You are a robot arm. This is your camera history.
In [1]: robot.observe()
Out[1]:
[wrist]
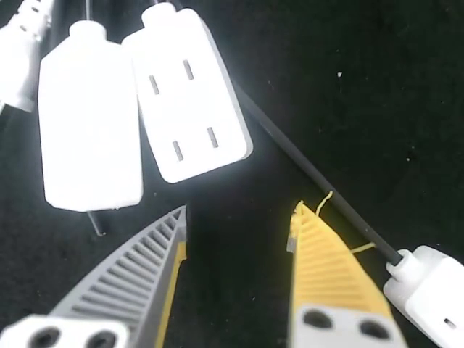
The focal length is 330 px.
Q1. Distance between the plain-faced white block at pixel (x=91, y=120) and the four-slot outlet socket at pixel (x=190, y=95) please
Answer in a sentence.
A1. Taking depth into account, the plain-faced white block at pixel (x=91, y=120) and the four-slot outlet socket at pixel (x=190, y=95) are 3.1 cm apart.

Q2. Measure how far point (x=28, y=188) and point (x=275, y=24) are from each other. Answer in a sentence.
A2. The segment joining point (x=28, y=188) and point (x=275, y=24) has a length of 11.7 cm.

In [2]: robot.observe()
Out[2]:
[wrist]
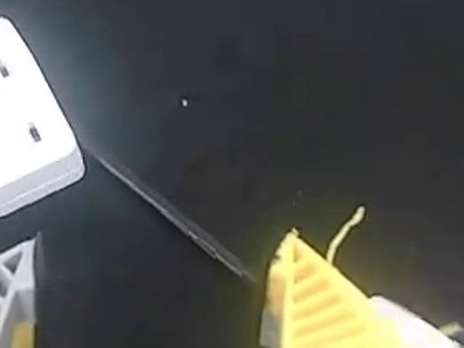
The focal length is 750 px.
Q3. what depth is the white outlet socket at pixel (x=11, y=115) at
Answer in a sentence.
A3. The distance between the lens and the white outlet socket at pixel (x=11, y=115) is 19.0 cm.

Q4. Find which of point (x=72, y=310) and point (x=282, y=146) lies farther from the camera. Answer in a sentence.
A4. Between point (x=72, y=310) and point (x=282, y=146), the one lying at greater depth is point (x=282, y=146).

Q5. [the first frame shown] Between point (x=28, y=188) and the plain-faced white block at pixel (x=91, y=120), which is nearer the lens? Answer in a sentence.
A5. Comparing the plain-faced white block at pixel (x=91, y=120) and point (x=28, y=188), the smaller distance from the camera belongs to the plain-faced white block at pixel (x=91, y=120).

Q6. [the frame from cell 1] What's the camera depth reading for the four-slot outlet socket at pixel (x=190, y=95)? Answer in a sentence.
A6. The camera is separated from the four-slot outlet socket at pixel (x=190, y=95) by 10.3 cm.

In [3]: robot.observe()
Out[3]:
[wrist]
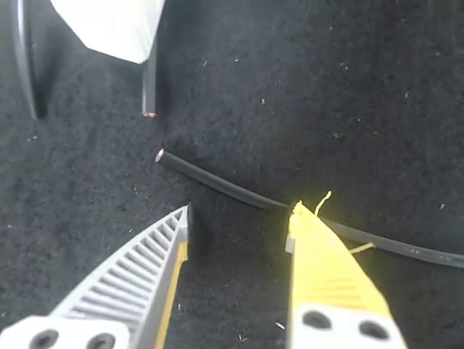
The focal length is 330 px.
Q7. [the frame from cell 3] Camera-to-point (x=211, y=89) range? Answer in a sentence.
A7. The distance between the lens and point (x=211, y=89) is 12.5 cm.

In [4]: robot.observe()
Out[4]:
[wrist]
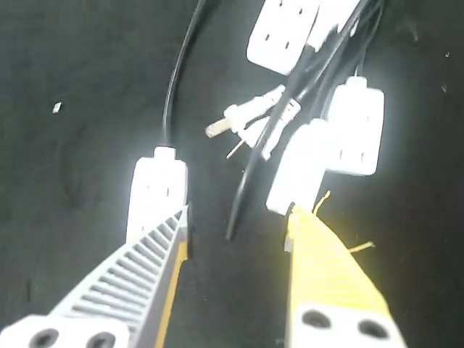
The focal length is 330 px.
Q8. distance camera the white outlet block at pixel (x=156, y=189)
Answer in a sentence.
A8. The range from the camera to the white outlet block at pixel (x=156, y=189) is 19.2 cm.

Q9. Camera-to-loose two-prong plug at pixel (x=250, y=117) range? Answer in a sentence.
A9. The camera is separated from the loose two-prong plug at pixel (x=250, y=117) by 20.0 cm.

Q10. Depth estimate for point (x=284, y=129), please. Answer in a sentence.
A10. The distance from the camera to point (x=284, y=129) is 20.3 cm.

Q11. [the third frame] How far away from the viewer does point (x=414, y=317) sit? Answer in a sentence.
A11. Seen from the camera, point (x=414, y=317) lies at a depth of 13.9 cm.

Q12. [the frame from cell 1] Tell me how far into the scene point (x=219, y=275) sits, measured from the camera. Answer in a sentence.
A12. From the lens, point (x=219, y=275) is about 13.8 cm away.

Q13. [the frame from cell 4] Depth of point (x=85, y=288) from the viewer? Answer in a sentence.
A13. Point (x=85, y=288) appears at a camera distance of 8.5 cm.

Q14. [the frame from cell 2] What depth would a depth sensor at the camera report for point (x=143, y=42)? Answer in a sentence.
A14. From the look of it, point (x=143, y=42) is 26.1 cm from the camera.

